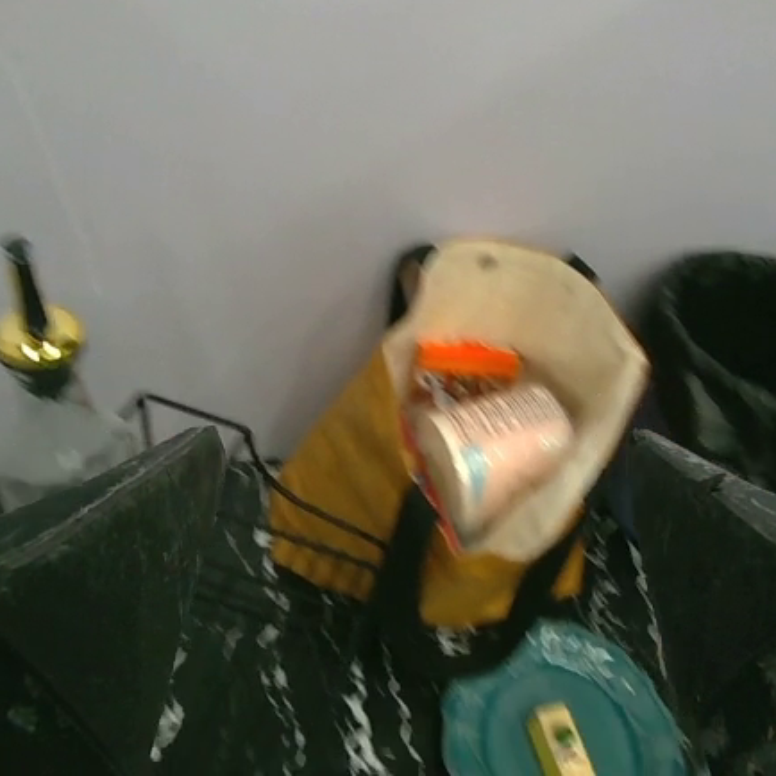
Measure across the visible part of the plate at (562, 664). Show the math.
Physical span ≈ 19.5 cm
Edge pixels: (444, 699), (658, 699)
Span in the image = 658 - 444 = 214 px
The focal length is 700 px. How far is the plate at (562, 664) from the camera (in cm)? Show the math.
Depth = focal length * physical span / span in the image = 700 * 19.5 / 214 = 63.8 cm
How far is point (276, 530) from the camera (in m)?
0.69
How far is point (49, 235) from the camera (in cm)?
52.1
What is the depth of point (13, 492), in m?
0.34
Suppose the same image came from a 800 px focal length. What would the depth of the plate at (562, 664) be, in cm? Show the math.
Depth = focal length * physical span / span in the image = 800 * 19.5 / 214 = 72.9 cm
